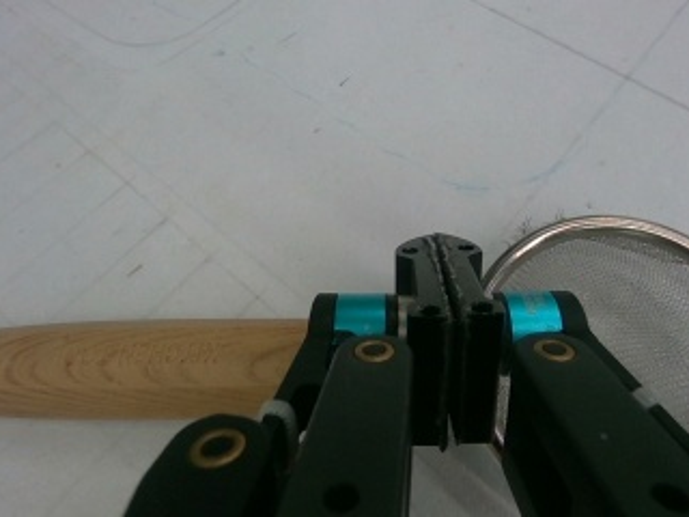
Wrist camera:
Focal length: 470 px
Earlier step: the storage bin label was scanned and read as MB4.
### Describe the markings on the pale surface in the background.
It has faint thin lines, some straight and some curved, along with small dark specks.

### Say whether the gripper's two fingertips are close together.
Yes, the two fingertips are pressed together or nearly so.

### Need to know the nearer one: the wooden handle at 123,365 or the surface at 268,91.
the wooden handle at 123,365

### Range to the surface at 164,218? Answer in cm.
14 centimetres

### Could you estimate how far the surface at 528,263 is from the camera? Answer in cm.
10 centimetres

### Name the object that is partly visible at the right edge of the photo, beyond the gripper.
A wire mesh strainer

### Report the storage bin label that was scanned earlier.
MB4

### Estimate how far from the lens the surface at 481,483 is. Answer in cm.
10 centimetres

